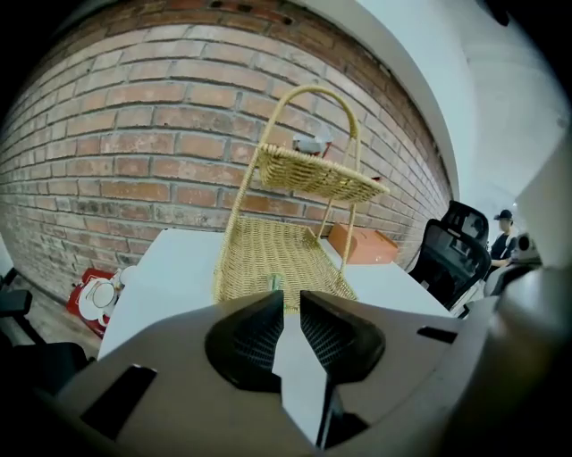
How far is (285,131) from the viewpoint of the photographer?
0.958ft

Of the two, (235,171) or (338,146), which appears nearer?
(235,171)

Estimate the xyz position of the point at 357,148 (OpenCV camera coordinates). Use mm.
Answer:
(112, -127, 186)

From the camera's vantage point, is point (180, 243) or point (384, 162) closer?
point (180, 243)

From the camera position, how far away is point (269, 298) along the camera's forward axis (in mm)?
89

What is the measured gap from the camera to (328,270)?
27.2 centimetres

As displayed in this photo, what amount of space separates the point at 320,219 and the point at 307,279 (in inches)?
9.75

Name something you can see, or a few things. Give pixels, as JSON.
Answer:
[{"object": "green packet", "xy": [276, 284]}]

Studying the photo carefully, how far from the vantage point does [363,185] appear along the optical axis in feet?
0.434

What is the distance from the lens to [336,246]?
17.54 inches

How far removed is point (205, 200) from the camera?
0.997 feet

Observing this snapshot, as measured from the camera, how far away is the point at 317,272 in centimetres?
28.6

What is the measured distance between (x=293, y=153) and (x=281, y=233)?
28.7 cm

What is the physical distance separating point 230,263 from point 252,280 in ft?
0.160

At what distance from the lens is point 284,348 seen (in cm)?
15.1

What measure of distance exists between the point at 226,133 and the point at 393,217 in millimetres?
835

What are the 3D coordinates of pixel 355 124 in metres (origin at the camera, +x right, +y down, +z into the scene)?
(0.108, -0.167, 0.174)
